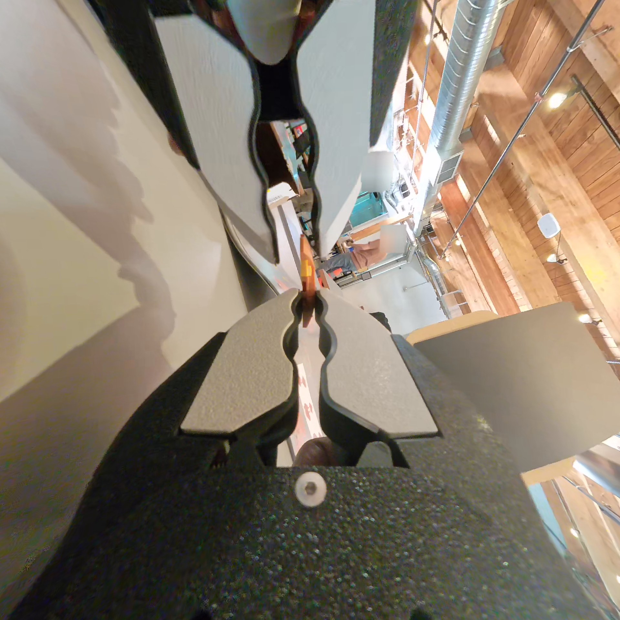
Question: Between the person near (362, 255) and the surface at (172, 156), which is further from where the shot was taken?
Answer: person near (362, 255)

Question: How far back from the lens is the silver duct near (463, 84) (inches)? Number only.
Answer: 111.4

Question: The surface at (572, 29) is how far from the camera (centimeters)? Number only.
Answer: 202.2

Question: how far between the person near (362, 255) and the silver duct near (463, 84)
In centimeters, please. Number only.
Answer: 208.6

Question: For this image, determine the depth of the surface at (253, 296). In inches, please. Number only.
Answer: 11.2

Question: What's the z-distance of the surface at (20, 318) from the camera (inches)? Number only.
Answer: 3.7

